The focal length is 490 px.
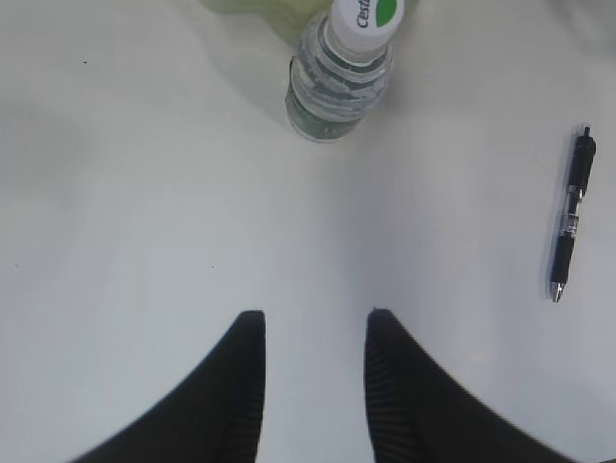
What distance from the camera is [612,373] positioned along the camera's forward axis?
0.414 m

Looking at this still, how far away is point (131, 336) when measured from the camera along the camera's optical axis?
0.380m

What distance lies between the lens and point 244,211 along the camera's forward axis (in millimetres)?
389

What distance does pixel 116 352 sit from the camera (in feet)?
1.243

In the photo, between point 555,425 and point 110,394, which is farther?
point 555,425

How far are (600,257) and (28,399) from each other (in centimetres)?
46.6

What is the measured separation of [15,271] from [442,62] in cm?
37.5

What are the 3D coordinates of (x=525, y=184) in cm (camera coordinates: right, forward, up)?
(18.1, 41.1, 3.9)

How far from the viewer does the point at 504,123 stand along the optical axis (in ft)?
1.347

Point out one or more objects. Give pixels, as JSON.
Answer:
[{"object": "water bottle", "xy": [341, 63]}]

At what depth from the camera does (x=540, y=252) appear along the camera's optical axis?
41.1 cm

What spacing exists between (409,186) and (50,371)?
1.024 feet

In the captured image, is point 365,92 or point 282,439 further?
point 282,439

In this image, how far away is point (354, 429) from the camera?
0.394m

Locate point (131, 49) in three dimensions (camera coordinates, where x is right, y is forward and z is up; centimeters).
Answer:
(-13.9, 38.4, 14.3)

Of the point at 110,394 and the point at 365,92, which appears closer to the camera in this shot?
the point at 365,92

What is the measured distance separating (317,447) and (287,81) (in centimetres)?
29.0

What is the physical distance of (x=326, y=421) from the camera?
39.2cm
